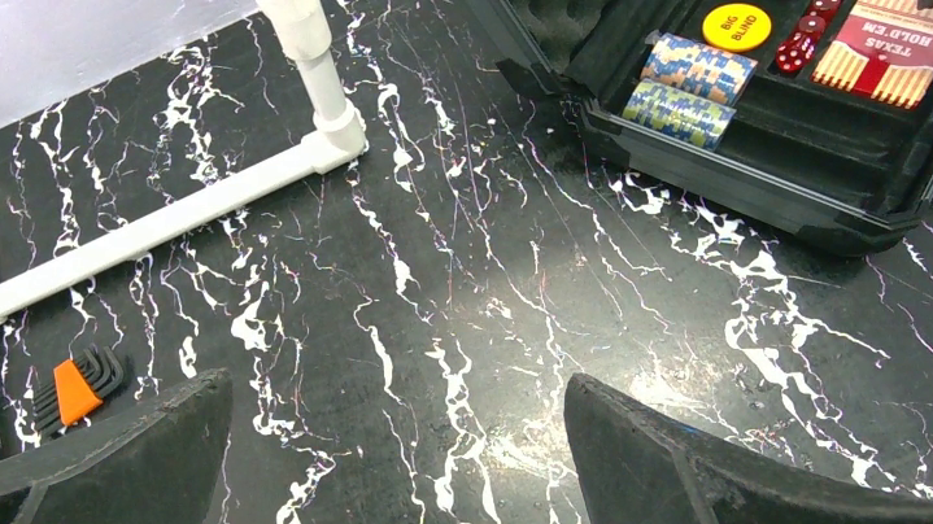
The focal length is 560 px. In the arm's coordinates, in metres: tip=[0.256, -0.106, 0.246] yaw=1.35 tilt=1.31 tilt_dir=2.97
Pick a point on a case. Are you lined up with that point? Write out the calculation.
Case: at (825, 165)
Going straight down, the gripper lands at: (467, 491)
Gap right in the image ≈ 0.255 m
Gap up in the image ≈ 0.203 m
Image right, in the arm's axes = (cos(yaw), sin(yaw)) = (cos(1.35), sin(1.35)) = (0.219, 0.976)
Image up, in the arm's axes = (-sin(yaw), cos(yaw)) = (-0.976, 0.219)
Move = gap right · image right + gap up · image up = 0.255 · (0.219, 0.976) + 0.203 · (-0.976, 0.219) = (-0.142, 0.293) m
Goal = tip + move = (0.256, -0.106) + (-0.142, 0.293) = (0.114, 0.187) m
Distance to move = √((-0.142)² + 0.293²) = 0.326 m
Lined up (within 0.02 m)? 0.326 ≥ 0.02, so no
